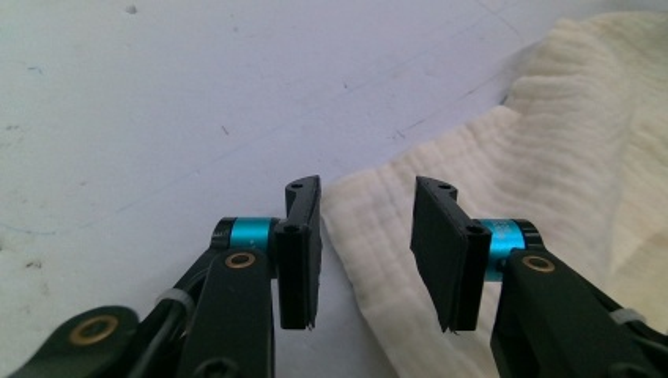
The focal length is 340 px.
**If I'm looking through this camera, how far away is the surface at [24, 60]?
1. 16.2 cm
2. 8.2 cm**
1. 16.2 cm

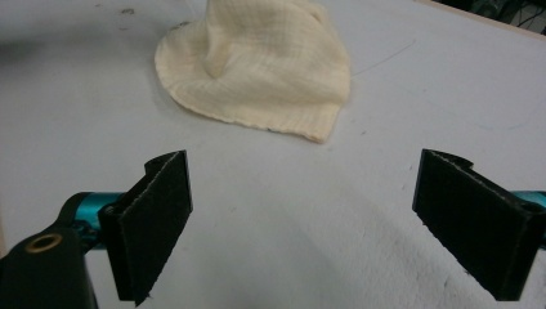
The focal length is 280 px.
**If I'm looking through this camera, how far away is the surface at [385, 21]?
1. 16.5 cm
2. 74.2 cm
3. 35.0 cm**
3. 35.0 cm

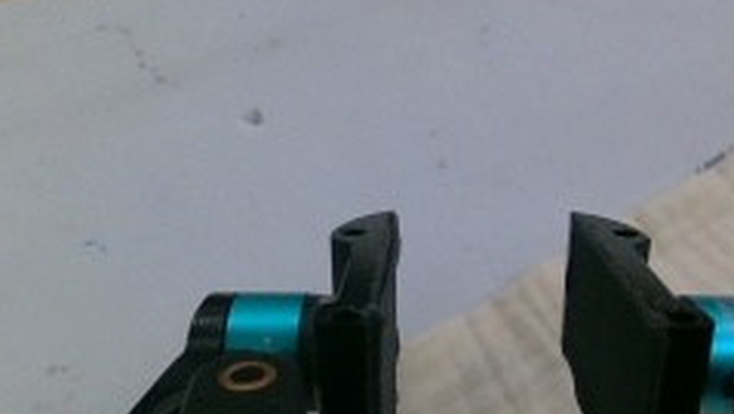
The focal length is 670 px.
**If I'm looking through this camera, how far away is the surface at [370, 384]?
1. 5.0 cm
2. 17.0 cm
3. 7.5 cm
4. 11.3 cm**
3. 7.5 cm

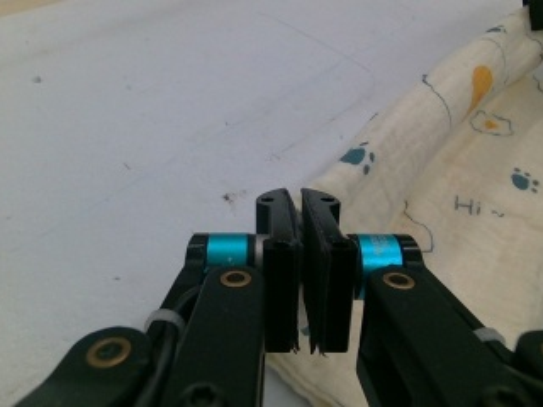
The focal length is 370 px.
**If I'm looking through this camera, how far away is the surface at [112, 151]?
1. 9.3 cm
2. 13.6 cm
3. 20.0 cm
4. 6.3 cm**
3. 20.0 cm

